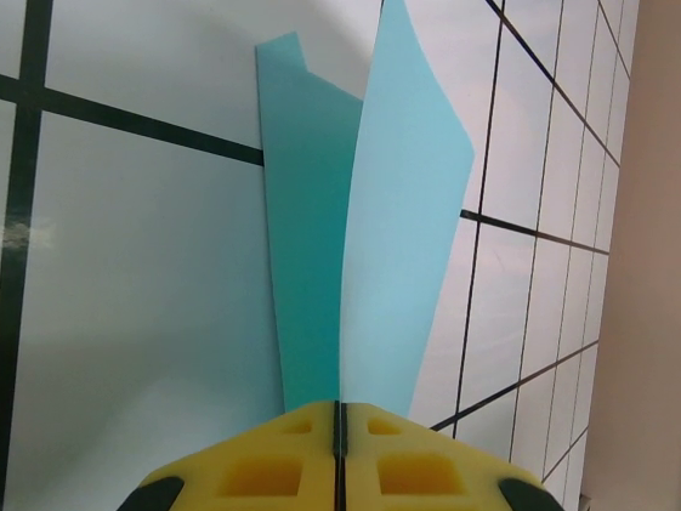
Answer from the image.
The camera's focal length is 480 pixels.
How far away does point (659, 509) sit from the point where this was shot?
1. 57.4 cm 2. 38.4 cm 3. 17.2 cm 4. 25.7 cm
1.
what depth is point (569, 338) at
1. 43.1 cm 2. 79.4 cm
1.
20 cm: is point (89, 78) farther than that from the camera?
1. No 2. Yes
1.
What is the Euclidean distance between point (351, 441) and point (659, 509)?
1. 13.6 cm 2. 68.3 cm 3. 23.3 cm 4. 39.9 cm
2.
